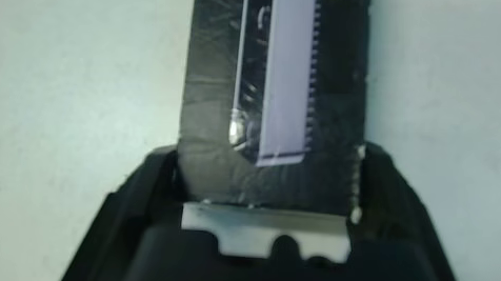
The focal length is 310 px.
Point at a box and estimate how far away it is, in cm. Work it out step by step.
Pixel: (273, 115)
Opposite edges: (189, 53), (366, 70)
Size in pixels = √((366 - 189)² + (70 - 53)²) = 178 px
True size ≈ 5.5 cm
Distance = focal length · true size / size in pixels = 310 · 5.5 / 178 = 9.6 cm
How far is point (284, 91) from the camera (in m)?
0.09
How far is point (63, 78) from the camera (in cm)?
12.1
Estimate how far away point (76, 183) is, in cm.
11.5
